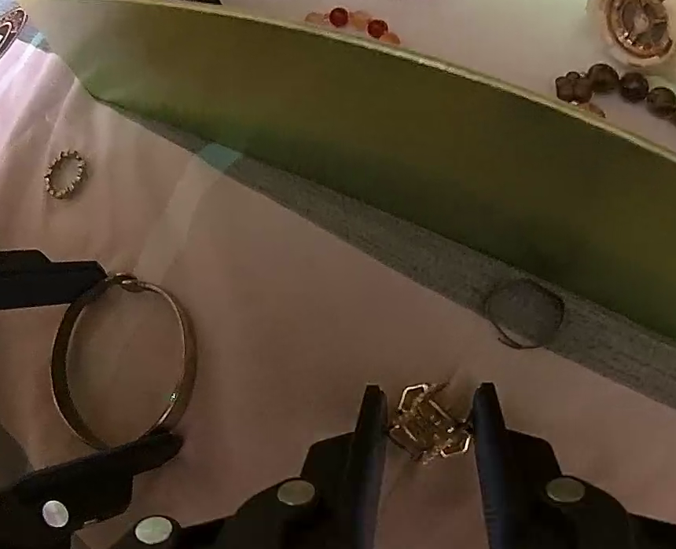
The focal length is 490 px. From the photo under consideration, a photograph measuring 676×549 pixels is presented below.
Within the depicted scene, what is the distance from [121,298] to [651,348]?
0.553 feet

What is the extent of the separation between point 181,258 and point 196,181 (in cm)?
2.9

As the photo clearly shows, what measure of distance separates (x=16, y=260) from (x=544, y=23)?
211 millimetres

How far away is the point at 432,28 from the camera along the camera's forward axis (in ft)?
0.554

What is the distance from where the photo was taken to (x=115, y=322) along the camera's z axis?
6.03 inches

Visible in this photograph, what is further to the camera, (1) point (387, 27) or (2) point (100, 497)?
(1) point (387, 27)

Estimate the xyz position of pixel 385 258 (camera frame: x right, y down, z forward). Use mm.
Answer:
(14, -5, 140)

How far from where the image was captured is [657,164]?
6.4cm

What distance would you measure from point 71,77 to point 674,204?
0.836ft

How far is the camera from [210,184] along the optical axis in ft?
0.533

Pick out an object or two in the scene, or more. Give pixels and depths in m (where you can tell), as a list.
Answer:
- dark ring (555, 309)
- white watch (637, 18): 0.129 m
- green box (441, 144): 0.096 m

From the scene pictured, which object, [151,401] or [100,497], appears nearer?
[100,497]

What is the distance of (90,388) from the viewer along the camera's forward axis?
14.7cm

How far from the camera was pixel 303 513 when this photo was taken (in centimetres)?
7.6

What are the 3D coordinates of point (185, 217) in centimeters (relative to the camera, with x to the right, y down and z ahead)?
(-5.3, -1.9, 16.0)

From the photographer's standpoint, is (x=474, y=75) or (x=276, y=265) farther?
(x=276, y=265)

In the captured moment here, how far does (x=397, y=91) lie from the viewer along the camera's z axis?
0.087m

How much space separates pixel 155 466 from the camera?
12.6 centimetres
